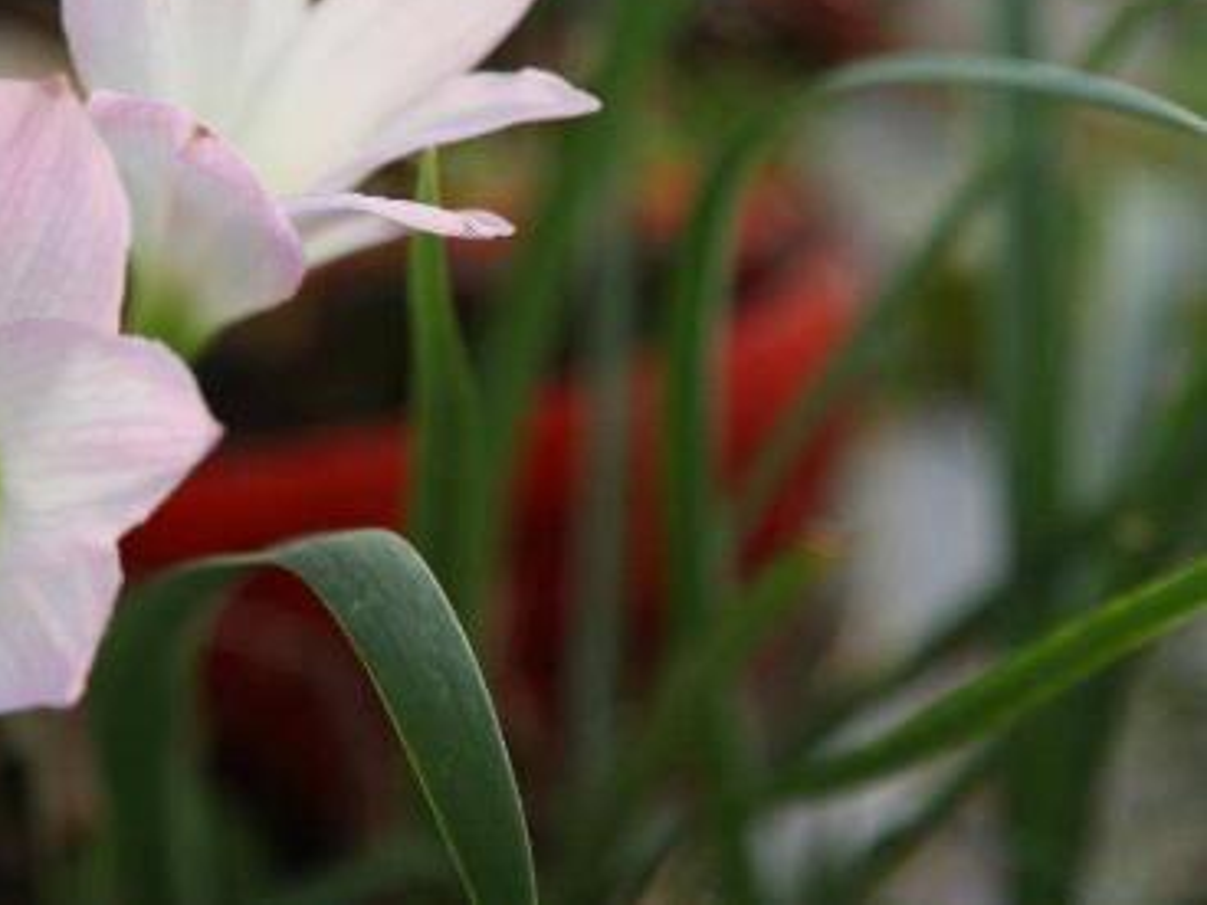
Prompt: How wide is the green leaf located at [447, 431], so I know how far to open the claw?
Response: about 7 millimetres

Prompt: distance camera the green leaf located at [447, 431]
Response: about 342 millimetres

